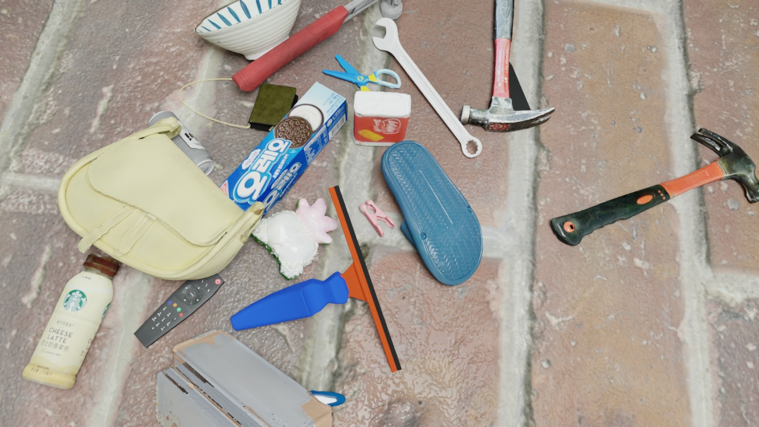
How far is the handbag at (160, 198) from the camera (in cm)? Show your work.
Endpoints: (94, 151), (216, 273)
Real size: about 21.9 cm
Apparent size = sqrt((216 - 94)^2 + (273 - 151)^2) = 173 px
Focal length: about 540 px
Distance = focal length * real size / apparent size = 540 * 21.9 / 173 = 68.4 cm
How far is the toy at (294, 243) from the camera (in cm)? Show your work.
Endpoints: (265, 247), (325, 201)
Real size: about 10.2 cm
Apparent size = sqrt((325 - 265)^2 + (247 - 201)^2) = 76 px
Distance = focal length * real size / apparent size = 540 * 10.2 / 76 = 72.5 cm
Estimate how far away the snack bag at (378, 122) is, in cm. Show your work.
Endpoints: (353, 116), (409, 116)
Real size: about 8.0 cm
Apparent size = 409 - 353 = 56 px
Distance = focal length * real size / apparent size = 540 * 8.0 / 56 = 77.1 cm
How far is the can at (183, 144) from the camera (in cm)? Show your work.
Endpoints: (154, 114), (214, 165)
Real size: about 11.3 cm
Apparent size = sqrt((214 - 154)^2 + (165 - 114)^2) = 79 px
Distance = focal length * real size / apparent size = 540 * 11.3 / 79 = 77.2 cm
